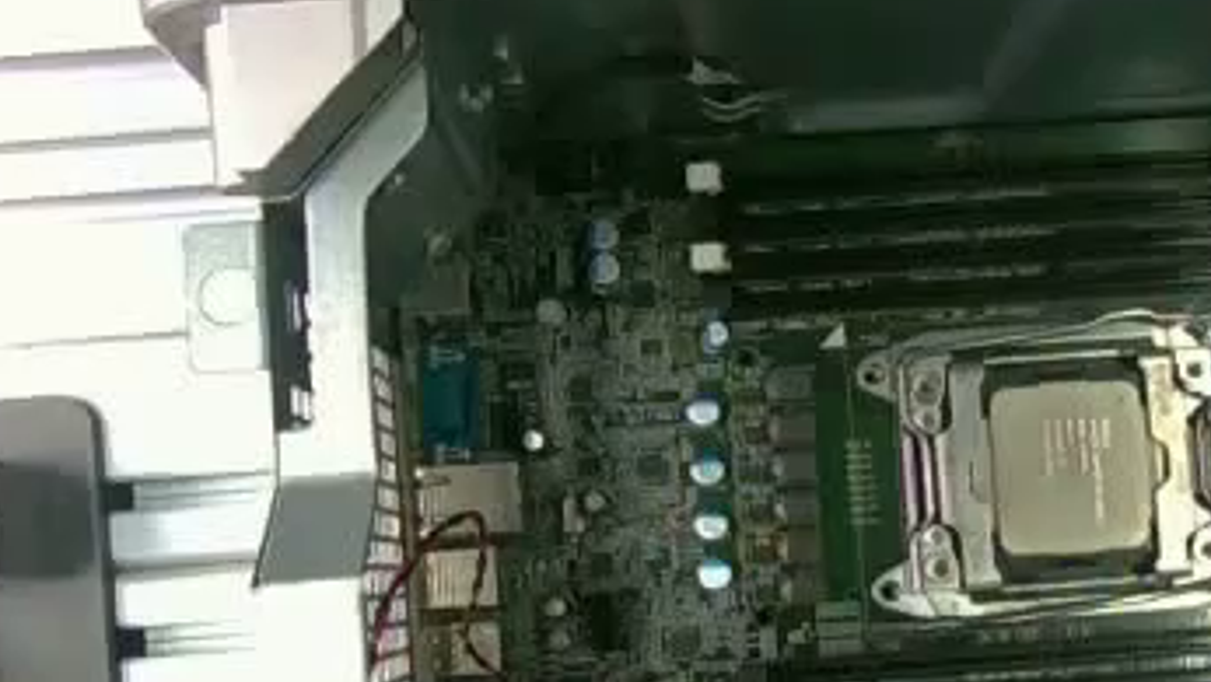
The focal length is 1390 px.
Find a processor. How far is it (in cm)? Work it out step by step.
Position in the image: (1051, 463)
Edges: (1072, 382), (1072, 557)
Apparent span = 557 - 382 = 175 px
Actual span ≈ 4.4 cm
Distance = focal length × actual span / apparent span = 1390 × 4.4 / 175 = 34.9 cm
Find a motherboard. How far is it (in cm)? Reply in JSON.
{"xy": [603, 606], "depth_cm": 35.3}
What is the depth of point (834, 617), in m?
0.357
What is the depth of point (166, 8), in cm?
21.3
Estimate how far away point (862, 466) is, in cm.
35.9
